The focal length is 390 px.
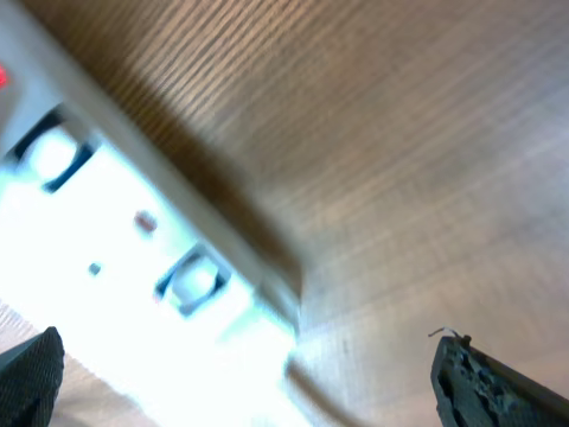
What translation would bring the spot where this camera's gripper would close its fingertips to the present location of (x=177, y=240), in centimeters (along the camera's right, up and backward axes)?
(-2.2, 2.7, -1.6)

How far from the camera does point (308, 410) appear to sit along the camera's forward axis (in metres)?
0.165

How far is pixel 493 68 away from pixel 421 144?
25mm

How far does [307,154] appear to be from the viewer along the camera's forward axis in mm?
115

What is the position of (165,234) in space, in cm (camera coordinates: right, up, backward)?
(-3.5, -0.6, -11.0)

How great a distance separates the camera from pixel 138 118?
0.115 meters

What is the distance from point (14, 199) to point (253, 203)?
0.069 meters

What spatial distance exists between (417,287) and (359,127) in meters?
0.059

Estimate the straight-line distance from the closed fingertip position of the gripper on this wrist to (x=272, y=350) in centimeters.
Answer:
3.5

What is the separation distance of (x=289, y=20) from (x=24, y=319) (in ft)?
0.539

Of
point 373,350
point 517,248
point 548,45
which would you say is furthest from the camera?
point 373,350

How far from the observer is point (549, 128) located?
0.350ft

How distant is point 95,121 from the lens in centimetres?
9.9

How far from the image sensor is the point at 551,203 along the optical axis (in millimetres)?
116

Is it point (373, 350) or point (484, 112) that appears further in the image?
point (373, 350)

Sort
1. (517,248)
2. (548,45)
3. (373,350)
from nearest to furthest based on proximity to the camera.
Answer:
(548,45)
(517,248)
(373,350)

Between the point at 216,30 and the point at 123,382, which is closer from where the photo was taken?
the point at 216,30

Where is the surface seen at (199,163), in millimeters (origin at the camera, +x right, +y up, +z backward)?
(-27, 16, -120)

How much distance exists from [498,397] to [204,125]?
0.317 feet

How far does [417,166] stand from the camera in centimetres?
11.4

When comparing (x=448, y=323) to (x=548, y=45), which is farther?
(x=448, y=323)

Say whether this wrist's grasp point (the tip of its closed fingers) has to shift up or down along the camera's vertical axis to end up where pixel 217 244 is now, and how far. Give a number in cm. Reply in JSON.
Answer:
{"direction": "up", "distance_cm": 2.5}

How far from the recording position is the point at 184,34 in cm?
10.3

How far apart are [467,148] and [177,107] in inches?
3.29

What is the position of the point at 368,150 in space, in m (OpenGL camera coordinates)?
(0.024, 0.018, -0.113)

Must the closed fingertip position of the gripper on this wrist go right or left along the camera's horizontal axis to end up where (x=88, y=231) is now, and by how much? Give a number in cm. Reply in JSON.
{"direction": "left", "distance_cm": 4.8}

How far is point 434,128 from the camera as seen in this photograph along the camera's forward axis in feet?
0.358
